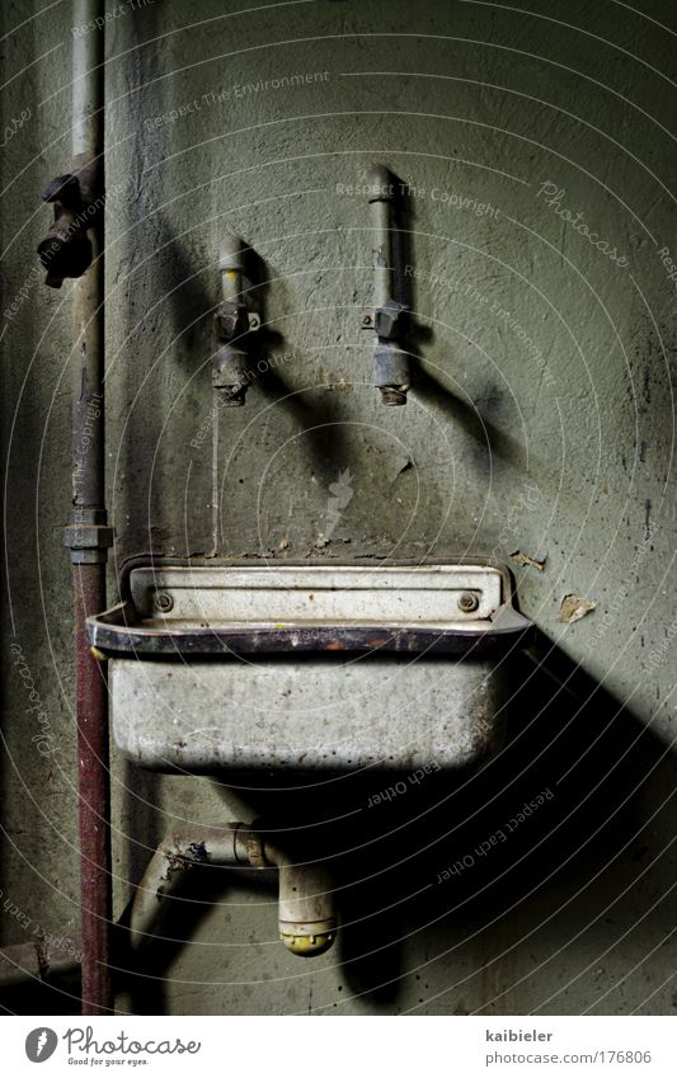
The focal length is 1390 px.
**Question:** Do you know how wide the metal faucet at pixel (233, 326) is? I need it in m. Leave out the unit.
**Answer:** 0.05

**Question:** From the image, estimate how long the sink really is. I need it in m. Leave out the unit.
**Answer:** 0.41

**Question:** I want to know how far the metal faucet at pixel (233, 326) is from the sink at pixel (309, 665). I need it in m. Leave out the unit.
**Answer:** 0.40

